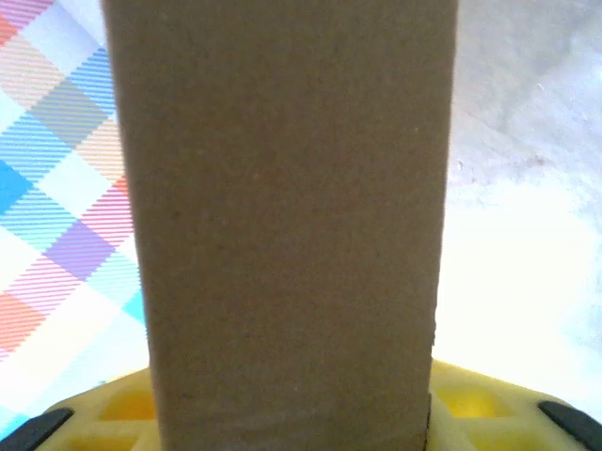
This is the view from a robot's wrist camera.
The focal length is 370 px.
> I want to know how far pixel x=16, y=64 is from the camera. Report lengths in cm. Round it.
60 cm
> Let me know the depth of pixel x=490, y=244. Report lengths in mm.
189 mm
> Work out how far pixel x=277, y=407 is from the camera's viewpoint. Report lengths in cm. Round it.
6 cm
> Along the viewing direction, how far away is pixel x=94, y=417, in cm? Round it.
6 cm
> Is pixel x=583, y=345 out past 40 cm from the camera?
no
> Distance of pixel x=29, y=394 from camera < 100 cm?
yes
